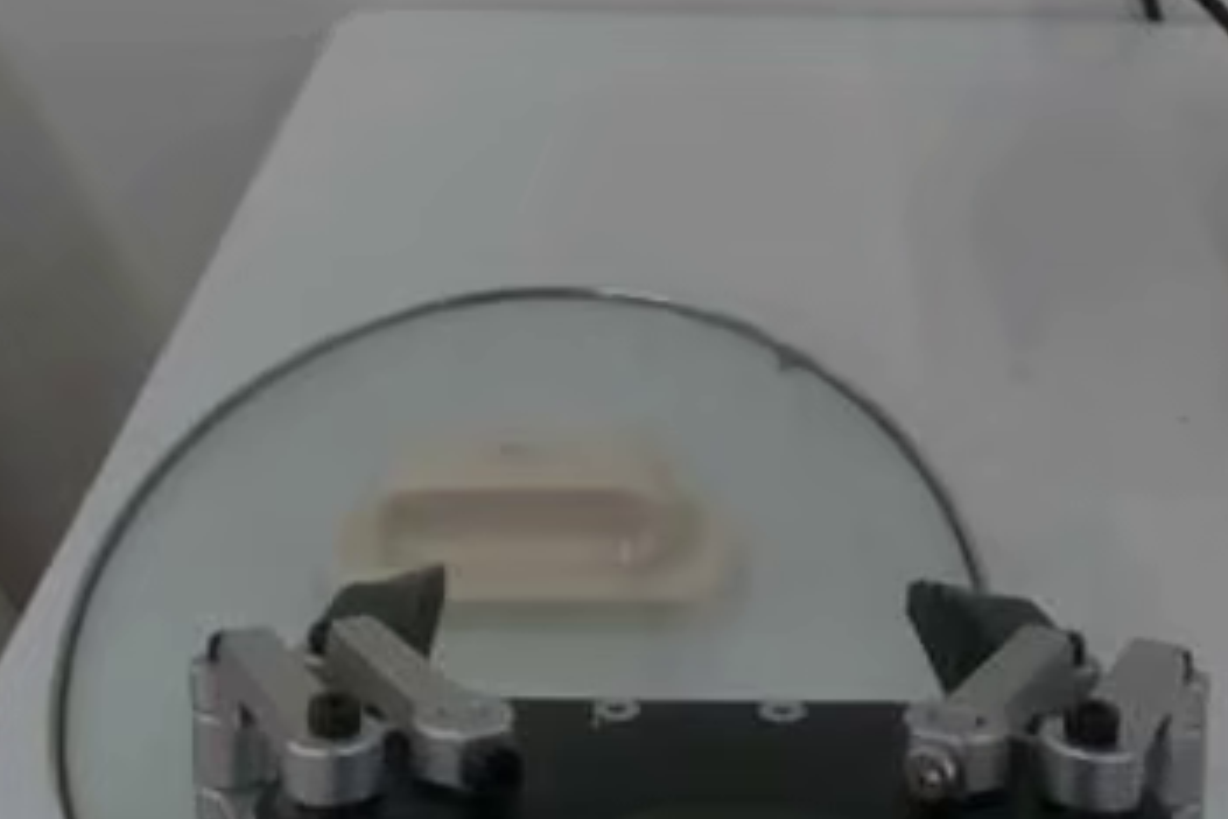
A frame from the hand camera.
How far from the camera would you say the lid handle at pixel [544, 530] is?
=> 33.0cm.
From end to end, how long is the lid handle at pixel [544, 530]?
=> 11.1cm.
